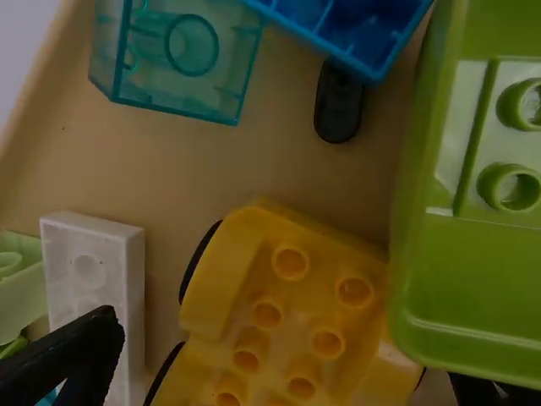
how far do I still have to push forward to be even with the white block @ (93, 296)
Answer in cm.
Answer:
1.5 centimeters.
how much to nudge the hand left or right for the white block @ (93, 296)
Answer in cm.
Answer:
Left by 6.2 centimeters.
